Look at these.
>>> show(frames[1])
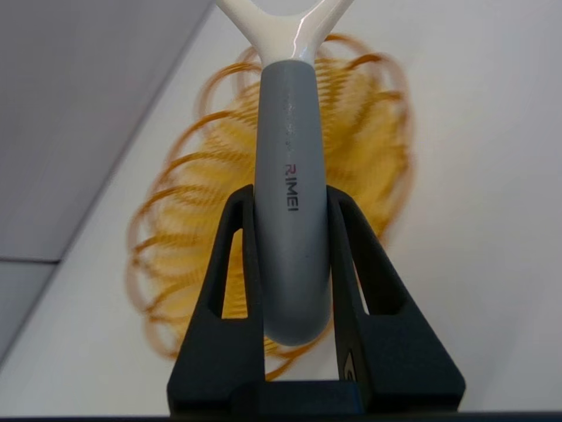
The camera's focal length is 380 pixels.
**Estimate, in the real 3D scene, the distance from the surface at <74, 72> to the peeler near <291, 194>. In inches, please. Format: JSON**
{"estimate_in": 7.3}

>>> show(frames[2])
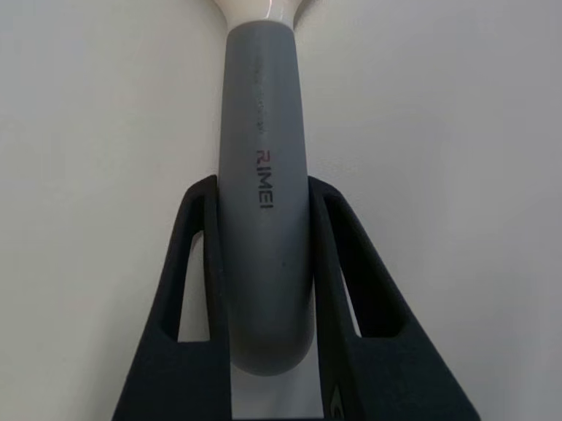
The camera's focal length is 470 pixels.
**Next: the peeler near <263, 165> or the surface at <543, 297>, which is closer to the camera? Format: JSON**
{"estimate": "peeler near <263, 165>"}

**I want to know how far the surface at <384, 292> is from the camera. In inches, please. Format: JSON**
{"estimate_in": 3.5}

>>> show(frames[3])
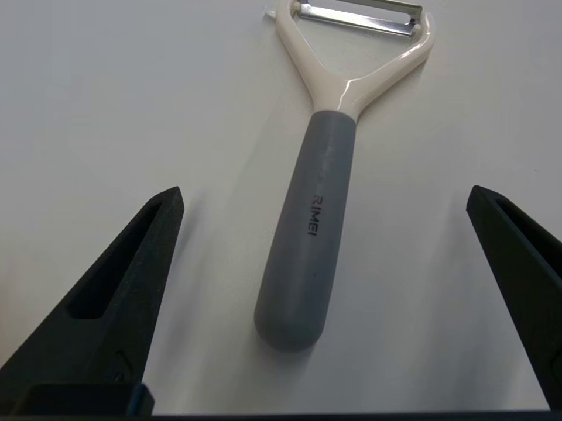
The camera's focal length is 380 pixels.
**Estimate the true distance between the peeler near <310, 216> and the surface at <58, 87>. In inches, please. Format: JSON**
{"estimate_in": 4.7}

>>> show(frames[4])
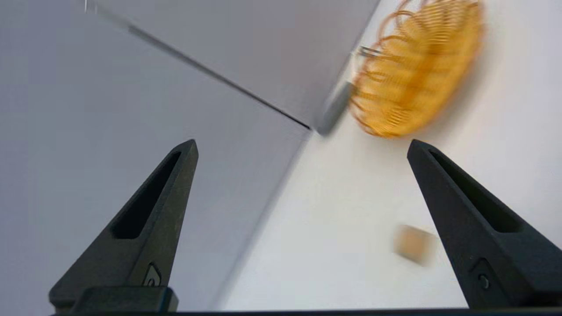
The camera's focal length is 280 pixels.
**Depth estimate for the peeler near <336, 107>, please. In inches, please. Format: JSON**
{"estimate_in": 16.7}

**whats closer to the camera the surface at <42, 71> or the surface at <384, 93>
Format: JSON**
{"estimate": "surface at <42, 71>"}

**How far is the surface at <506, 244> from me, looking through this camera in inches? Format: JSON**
{"estimate_in": 2.7}

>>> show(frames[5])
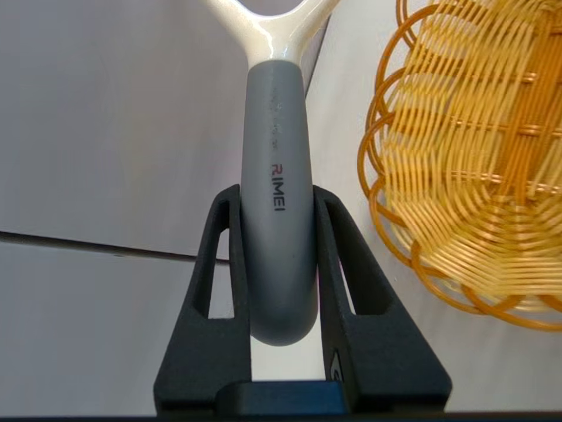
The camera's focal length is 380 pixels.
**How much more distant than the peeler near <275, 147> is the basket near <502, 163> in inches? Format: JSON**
{"estimate_in": 2.5}

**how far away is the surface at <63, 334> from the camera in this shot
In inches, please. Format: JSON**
{"estimate_in": 6.5}

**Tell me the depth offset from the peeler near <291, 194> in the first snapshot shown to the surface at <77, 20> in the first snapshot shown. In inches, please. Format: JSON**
{"estimate_in": 4.0}

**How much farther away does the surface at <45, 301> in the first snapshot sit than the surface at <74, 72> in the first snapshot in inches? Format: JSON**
{"estimate_in": 2.0}

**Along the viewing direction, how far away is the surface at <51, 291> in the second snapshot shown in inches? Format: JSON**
{"estimate_in": 4.8}

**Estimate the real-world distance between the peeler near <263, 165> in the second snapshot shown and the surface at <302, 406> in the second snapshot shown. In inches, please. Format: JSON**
{"estimate_in": 2.6}

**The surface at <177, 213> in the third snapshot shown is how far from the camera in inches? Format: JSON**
{"estimate_in": 4.7}

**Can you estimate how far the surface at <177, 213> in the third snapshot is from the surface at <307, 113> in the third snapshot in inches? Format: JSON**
{"estimate_in": 2.8}

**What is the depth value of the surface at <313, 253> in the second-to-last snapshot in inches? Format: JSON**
{"estimate_in": 15.7}

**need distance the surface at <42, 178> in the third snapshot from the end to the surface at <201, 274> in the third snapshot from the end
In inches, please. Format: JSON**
{"estimate_in": 2.9}

